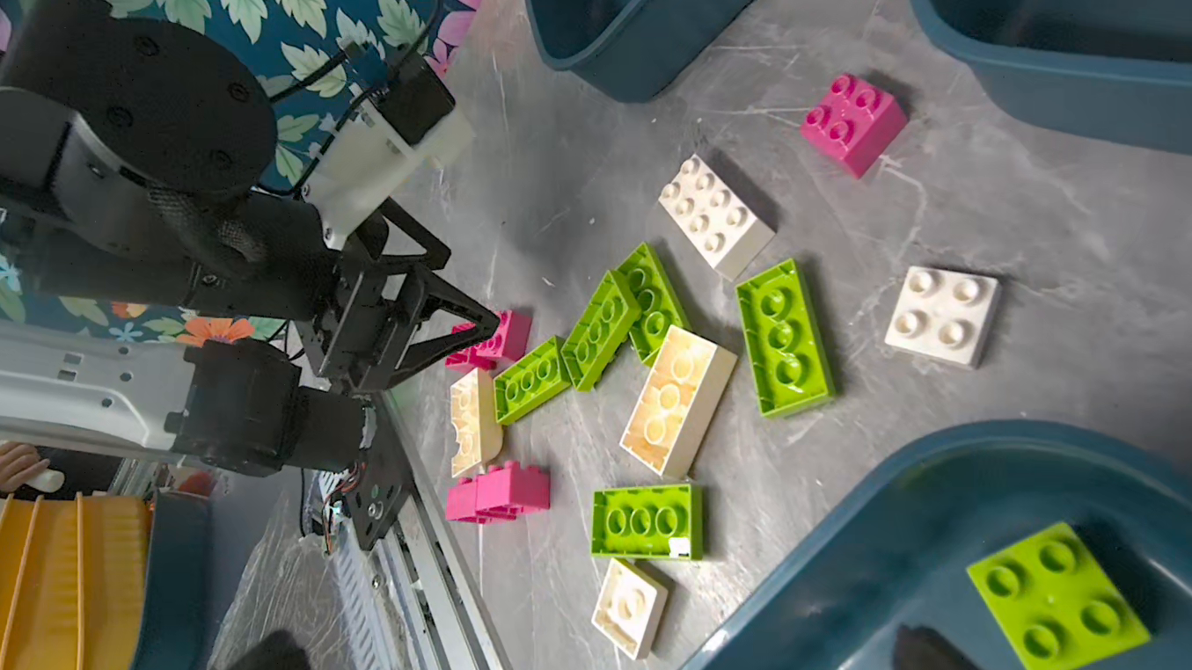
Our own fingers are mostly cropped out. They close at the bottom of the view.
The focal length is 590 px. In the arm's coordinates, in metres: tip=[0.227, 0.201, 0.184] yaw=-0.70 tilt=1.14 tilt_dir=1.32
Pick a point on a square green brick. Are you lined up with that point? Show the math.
Square green brick: pixel (1069, 622)
Spot straight below the gripper: (922, 658)
Error right in the image ≈ 0.047 m
Error up in the image ≈ 0.007 m
Image right, in the arm's axes = (cos(yaw), sin(yaw)) = (cos(-0.70), sin(-0.70)) = (0.765, -0.644)
Image up, in the arm's axes = (-sin(yaw), cos(yaw)) = (0.644, 0.765)
Move = error right * image right + error up * image up = 0.047 * (0.765, -0.644) + 0.007 * (0.644, 0.765) = (0.040, -0.025) m
New position = tip + move = (0.227, 0.201) + (0.040, -0.025) = (0.267, 0.176) m
Length of the move = sqrt(0.040^2 + (-0.025)^2) = 0.047 m
Lined up (within 0.02 m)? 0.047 >= 0.02, so no
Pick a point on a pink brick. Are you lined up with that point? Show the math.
Pink brick: pixel (858, 121)
Spot straight below the gripper: (922, 658)
Error right in the image ≈ 0.032 m (measured in the arm's xy plane; from this camera angle, the point appears left of the landing spot)
Error up in the image ≈ 0.197 m
Image right, in the arm's axes = (cos(yaw), sin(yaw)) = (cos(-0.70), sin(-0.70)) = (0.765, -0.644)
Image up, in the arm's axes = (-sin(yaw), cos(yaw)) = (0.644, 0.765)
Move = error right * image right + error up * image up = 0.032 * (0.765, -0.644) + 0.197 * (0.644, 0.765) = (0.151, 0.130) m
New position = tip + move = (0.227, 0.201) + (0.151, 0.130) = (0.378, 0.331) m
Length of the move = sqrt(0.151^2 + 0.130^2) = 0.199 m
Lined up (within 0.02 m)? 0.199 >= 0.02, so no
